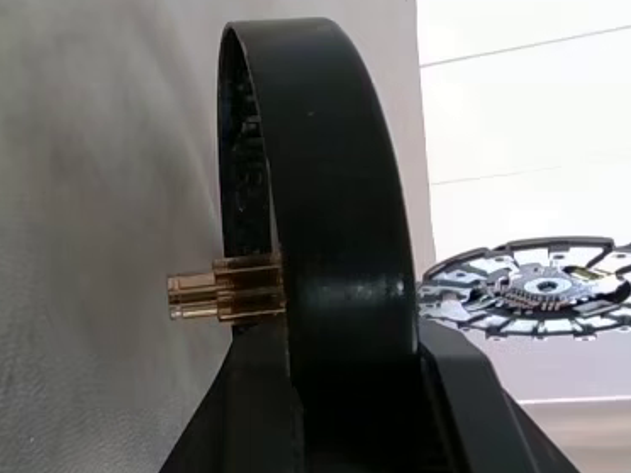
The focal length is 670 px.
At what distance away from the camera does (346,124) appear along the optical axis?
0.08m

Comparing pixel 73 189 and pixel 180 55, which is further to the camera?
pixel 180 55

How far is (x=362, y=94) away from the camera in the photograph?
8.1 cm

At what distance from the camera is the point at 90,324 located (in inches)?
4.19

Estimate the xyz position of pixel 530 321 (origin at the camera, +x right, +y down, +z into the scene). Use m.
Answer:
(0.085, 0.034, 0.271)

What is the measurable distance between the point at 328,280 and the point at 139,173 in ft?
0.23

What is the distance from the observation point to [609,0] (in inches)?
35.43

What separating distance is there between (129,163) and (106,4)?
30mm

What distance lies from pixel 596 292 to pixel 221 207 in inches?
6.05

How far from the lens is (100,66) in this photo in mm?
121

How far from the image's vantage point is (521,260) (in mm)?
230

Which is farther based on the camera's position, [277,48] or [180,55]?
[180,55]

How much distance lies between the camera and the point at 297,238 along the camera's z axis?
2.77 inches

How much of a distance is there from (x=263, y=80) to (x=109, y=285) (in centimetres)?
5.0

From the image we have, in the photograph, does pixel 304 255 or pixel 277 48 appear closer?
pixel 304 255

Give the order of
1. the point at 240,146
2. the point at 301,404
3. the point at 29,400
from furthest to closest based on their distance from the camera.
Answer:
the point at 240,146 > the point at 29,400 > the point at 301,404

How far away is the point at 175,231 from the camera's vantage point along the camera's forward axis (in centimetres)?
14.1

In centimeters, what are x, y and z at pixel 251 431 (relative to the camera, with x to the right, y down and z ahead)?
(-0.6, 1.8, 6.1)

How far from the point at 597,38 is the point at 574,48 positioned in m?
0.03

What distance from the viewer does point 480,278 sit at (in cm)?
24.2

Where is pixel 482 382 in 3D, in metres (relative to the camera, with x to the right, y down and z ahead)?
(0.017, 0.015, 0.069)

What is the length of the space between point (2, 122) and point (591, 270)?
201 mm

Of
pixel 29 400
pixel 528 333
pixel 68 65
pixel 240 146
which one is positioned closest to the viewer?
pixel 29 400
